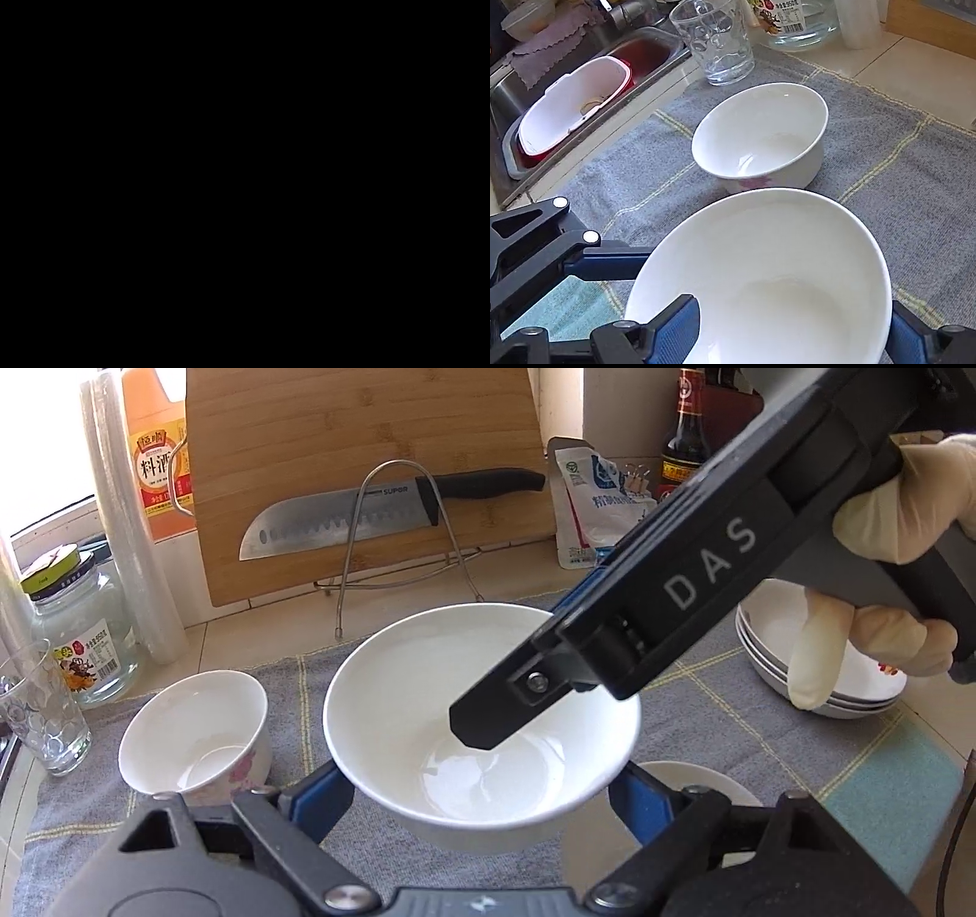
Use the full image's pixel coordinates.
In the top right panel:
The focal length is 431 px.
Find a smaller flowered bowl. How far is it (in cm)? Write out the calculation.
Position in the image: (762, 138)
Edge pixels: (692, 142), (825, 133)
Span in pixels = √((825 − 692)² + (142 − 133)²) = 133 px
True span ≈ 10.6 cm
Distance = focal length × true span ÷ span in pixels = 431 × 10.6 ÷ 133 = 34.4 cm
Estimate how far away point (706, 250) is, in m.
0.167
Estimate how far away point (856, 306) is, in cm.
14.2
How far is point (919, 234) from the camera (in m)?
0.293
